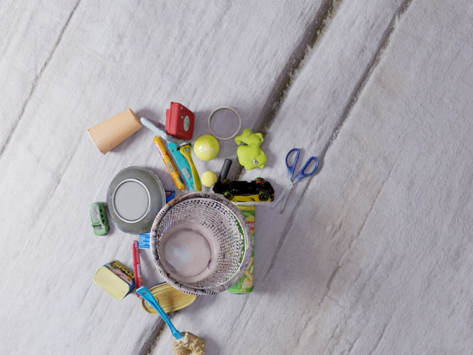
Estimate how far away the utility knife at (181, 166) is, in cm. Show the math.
Opposite edges: (171, 142), (194, 191)
Actual size across the view ≈ 14.1 cm
Size in pixels = √((194 − 171)² + (191 − 142)²) = 54 px
Focal length ≈ 460 px
Depth = focal length × actual size ÷ size in pixels = 460 × 14.1 ÷ 54 = 120.1 cm
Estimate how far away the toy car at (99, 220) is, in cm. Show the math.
Opposite edges: (96, 201), (102, 235)
Actual size across the view ≈ 9.0 cm
Size in pixels = √((102 − 96)² + (235 − 201)²) = 35 px
Depth = focal length × actual size ÷ size in pixels = 460 × 9.0 ÷ 35 = 118.3 cm
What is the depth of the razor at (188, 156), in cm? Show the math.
Opposite edges: (184, 144), (197, 191)
Actual size across the view ≈ 12.4 cm
Size in pixels = √((197 − 184)² + (191 − 144)²) = 49 px
Depth = focal length × actual size ÷ size in pixels = 460 × 12.4 ÷ 49 = 116.4 cm
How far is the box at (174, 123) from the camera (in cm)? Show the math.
Opposite edges: (144, 116), (183, 144)
Actual size across the view ≈ 11.5 cm
Size in pixels = √((183 − 144)² + (144 − 116)²) = 48 px
Depth = focal length × actual size ÷ size in pixels = 460 × 11.5 ÷ 48 = 110.2 cm
